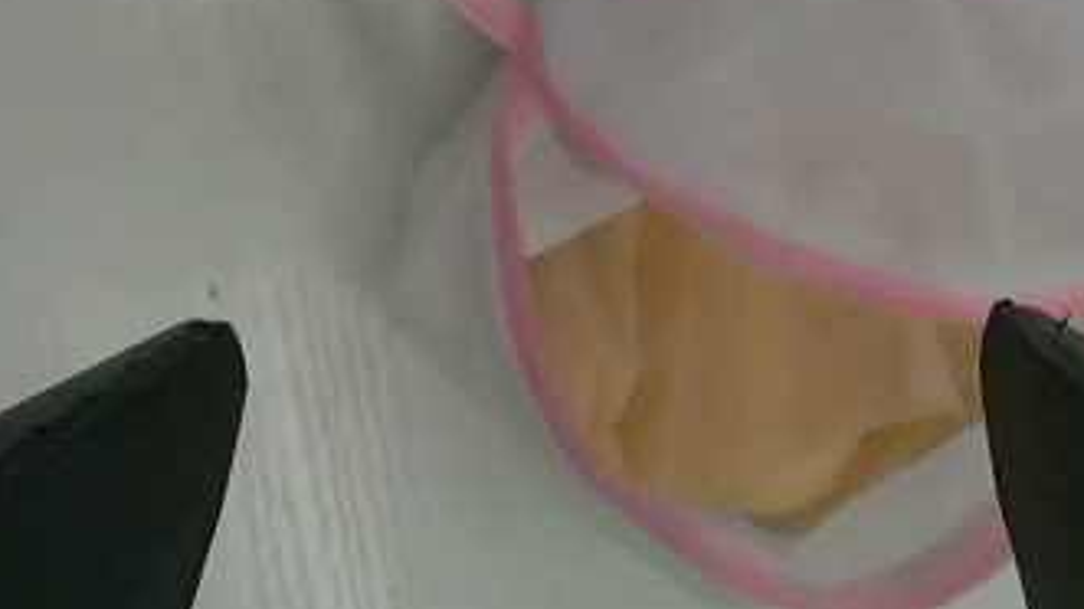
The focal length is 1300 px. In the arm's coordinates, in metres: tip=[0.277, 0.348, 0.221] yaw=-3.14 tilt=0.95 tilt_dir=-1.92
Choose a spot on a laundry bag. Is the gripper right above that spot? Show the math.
Laundry bag: pixel (790, 234)
Where the gripper would land: (302, 251)
Error right in the picture ≈ 0.059 m
Error up in the picture ≈ 0.008 m
Picture right, in the arm's axes = (cos(yaw), sin(yaw)) = (cos(-3.14), sin(-3.14)) = (-1.000, -0.002)
Picture up, in the arm's axes = (-sin(yaw), cos(yaw)) = (0.002, -1.000)
Move = error right × picture right + error up × picture up = 0.059 × (-1.000, -0.002) + 0.008 × (0.002, -1.000) = (-0.059, -0.008) m
Goal = tip + move = (0.277, 0.348) + (-0.059, -0.008) = (0.218, 0.340) m
Distance to move = √((-0.059)² + (-0.008)²) = 0.060 m
Lined up (within 0.02 m)? 0.060 ≥ 0.02, so no
